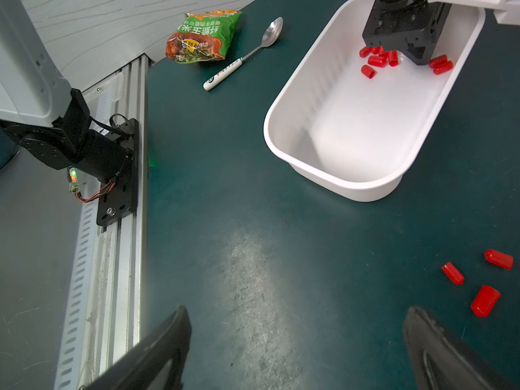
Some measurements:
I want to touch the shallow white plastic tub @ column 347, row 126. How should I move, in my own frame? A rough figure will do. Reply in plain English.
=> You'd move 72 millimeters right, 30 millimeters up and 256 millimeters forward.
